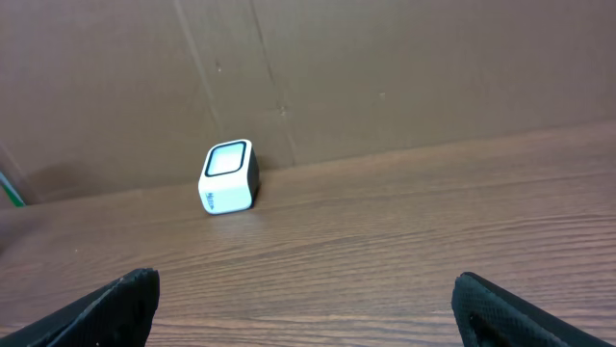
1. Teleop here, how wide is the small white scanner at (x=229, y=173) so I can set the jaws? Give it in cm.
10.1 cm
